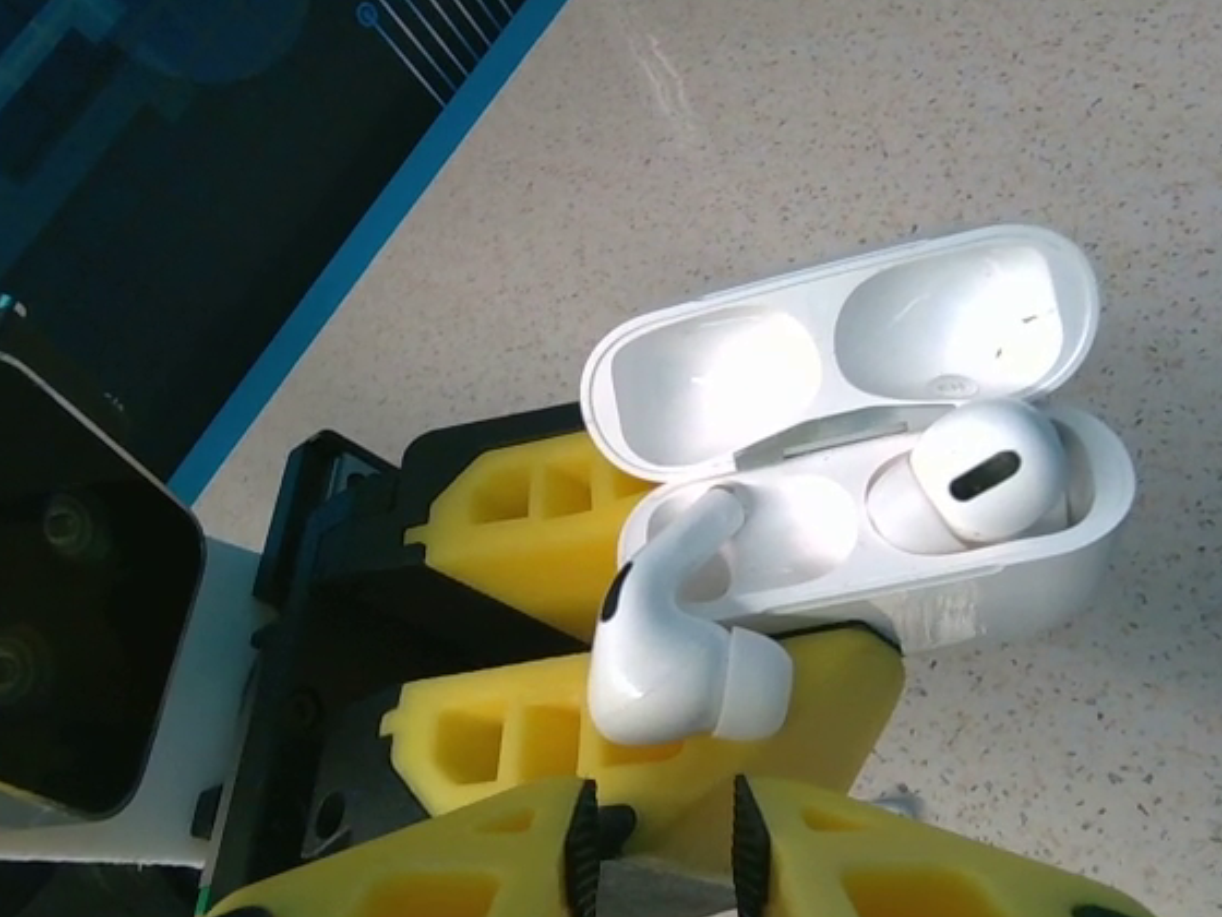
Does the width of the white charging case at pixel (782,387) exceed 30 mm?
Yes.
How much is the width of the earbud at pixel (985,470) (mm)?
It measures about 16 mm.
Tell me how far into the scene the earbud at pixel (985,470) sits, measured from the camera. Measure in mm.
Maybe 96 mm.
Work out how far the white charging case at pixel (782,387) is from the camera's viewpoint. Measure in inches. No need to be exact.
4 in or so.
